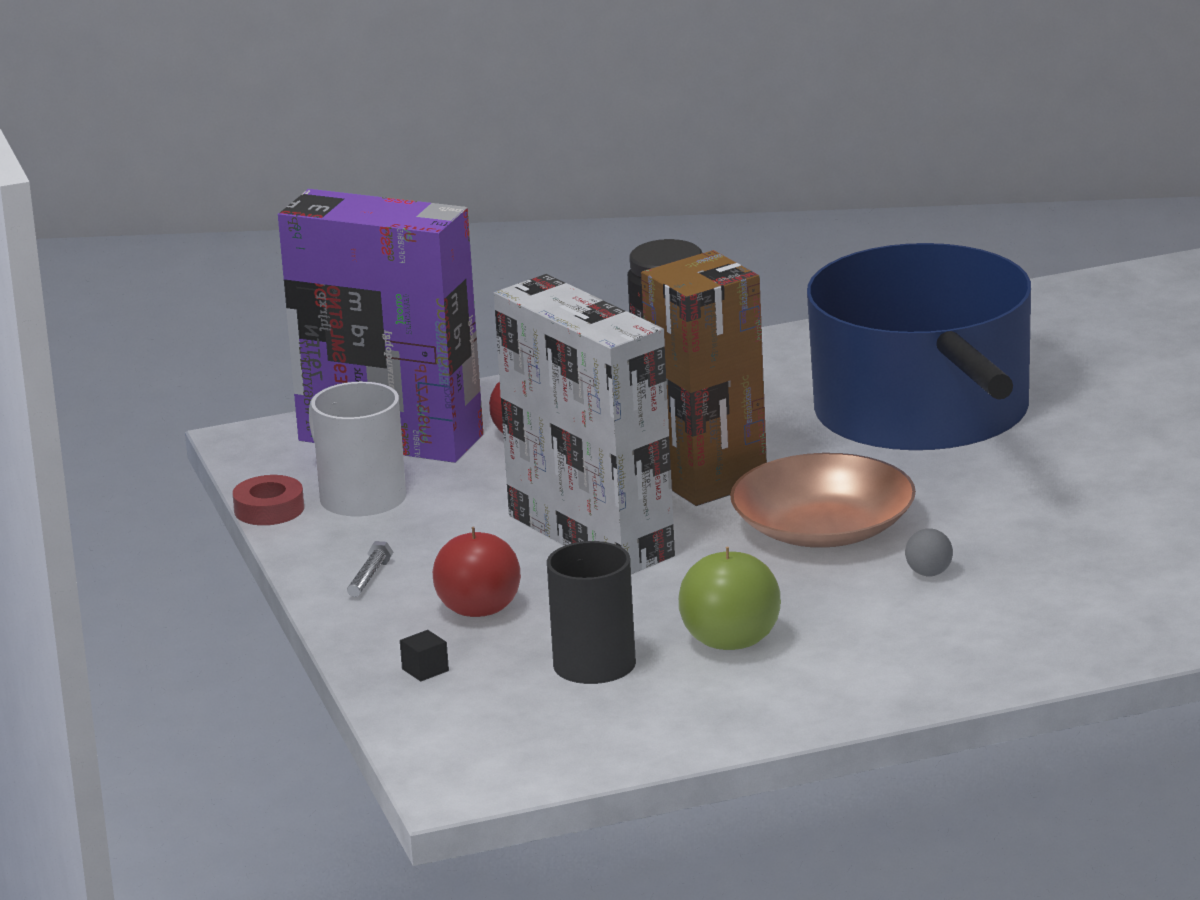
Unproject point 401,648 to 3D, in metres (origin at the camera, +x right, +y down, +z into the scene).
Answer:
(-0.160, 0.160, 3.438)

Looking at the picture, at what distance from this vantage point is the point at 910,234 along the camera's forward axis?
6.09 meters

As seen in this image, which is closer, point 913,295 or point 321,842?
point 913,295

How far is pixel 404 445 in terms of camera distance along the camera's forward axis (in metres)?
3.80

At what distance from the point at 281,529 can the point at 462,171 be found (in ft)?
8.33

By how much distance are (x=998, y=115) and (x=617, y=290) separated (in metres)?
0.62

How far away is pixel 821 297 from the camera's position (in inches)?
151.67

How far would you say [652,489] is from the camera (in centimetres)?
356.1

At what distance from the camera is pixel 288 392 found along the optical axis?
571.7cm

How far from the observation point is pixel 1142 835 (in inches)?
180.24

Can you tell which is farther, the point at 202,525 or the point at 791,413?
the point at 202,525

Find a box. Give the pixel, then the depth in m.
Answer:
(585, 419), 3.543 m

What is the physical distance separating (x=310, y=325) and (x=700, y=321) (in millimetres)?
383

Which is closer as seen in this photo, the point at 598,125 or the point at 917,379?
the point at 917,379

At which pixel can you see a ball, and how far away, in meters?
(929, 552), 3.523 meters

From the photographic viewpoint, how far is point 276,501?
3.69m

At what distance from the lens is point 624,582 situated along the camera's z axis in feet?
11.11

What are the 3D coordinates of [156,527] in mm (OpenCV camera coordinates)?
(-559, 98, 5371)

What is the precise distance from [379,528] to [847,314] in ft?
1.66
